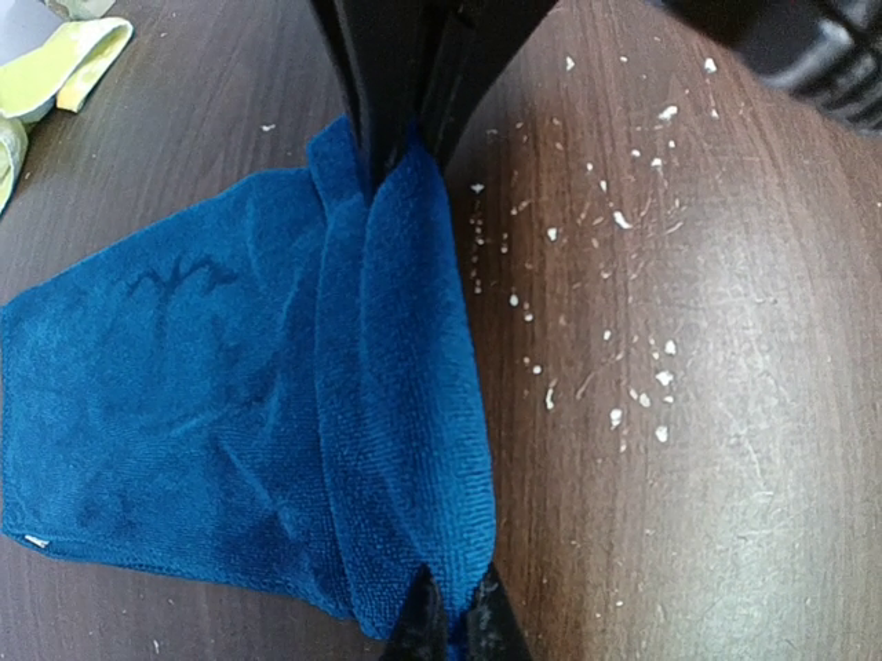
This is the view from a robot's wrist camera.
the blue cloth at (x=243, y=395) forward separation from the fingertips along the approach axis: 5.7 cm
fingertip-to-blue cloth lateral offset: Left: 7.0 cm
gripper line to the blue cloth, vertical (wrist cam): Up: 1.4 cm
